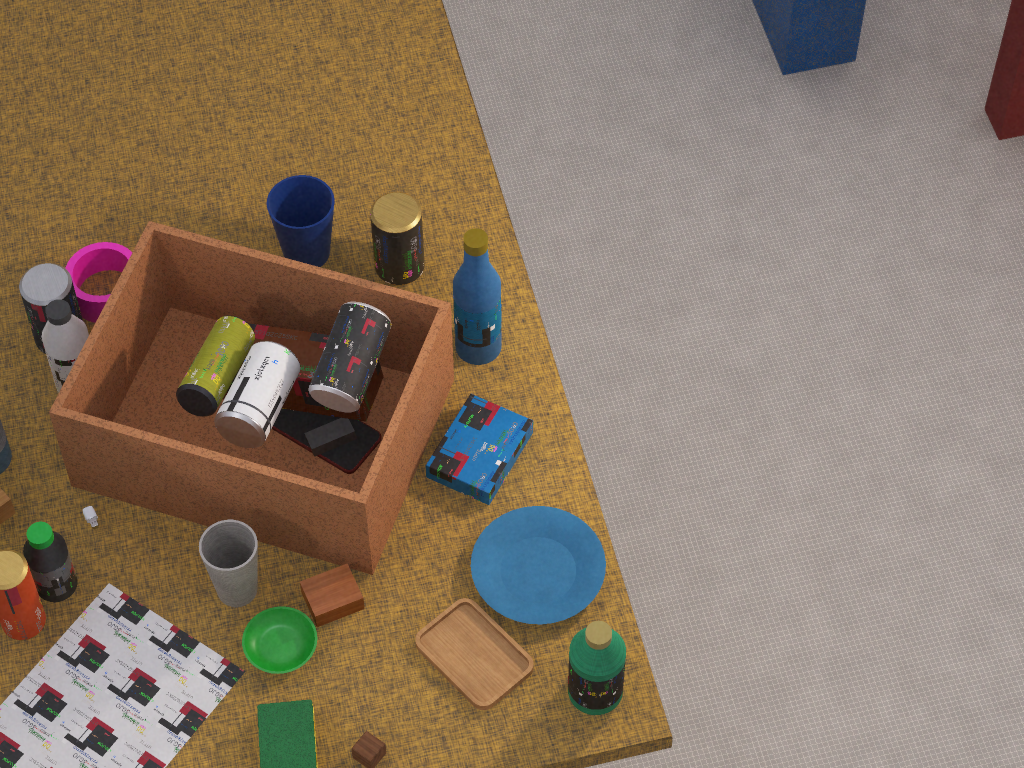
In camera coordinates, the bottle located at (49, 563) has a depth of 9.2 ft.
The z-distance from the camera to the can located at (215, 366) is 9.4 ft.
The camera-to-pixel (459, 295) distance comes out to 9.7 ft.
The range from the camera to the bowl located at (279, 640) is 9.3 ft.
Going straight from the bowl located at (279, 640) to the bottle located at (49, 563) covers 0.9 ft.
